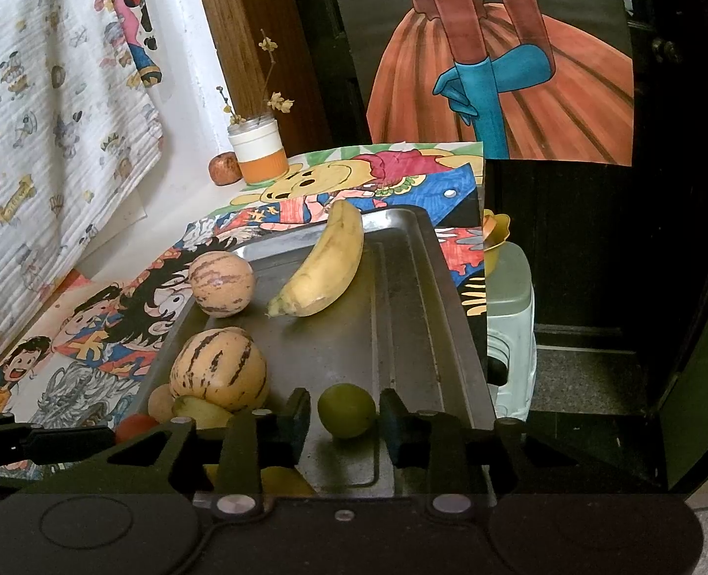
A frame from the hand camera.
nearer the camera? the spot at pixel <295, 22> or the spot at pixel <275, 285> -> The spot at pixel <275, 285>.
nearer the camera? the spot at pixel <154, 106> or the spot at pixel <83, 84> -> The spot at pixel <83, 84>.
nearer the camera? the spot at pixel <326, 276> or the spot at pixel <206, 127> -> The spot at pixel <326, 276>.
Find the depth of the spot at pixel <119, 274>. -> 416 millimetres.
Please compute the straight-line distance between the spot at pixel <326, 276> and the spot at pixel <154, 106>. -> 525 millimetres.
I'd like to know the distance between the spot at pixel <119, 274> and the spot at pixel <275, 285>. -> 272 millimetres.
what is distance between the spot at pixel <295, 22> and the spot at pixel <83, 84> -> 476 millimetres.
